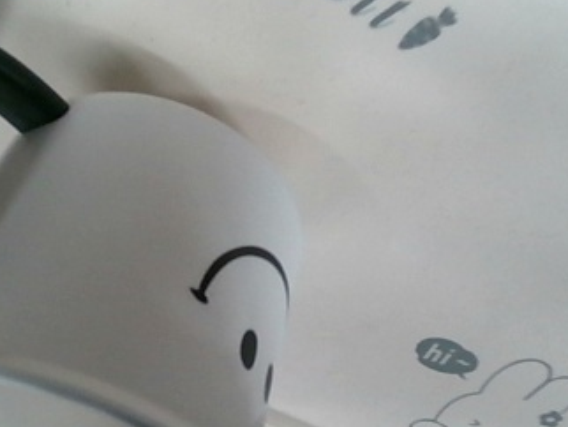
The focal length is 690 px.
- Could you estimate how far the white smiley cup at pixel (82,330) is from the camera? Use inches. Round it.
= 5
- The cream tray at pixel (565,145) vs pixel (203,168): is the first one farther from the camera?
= yep
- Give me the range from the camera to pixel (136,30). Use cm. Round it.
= 19
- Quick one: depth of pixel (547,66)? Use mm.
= 195
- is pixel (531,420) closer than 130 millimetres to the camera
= nope
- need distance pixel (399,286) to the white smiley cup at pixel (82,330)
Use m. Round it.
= 0.14
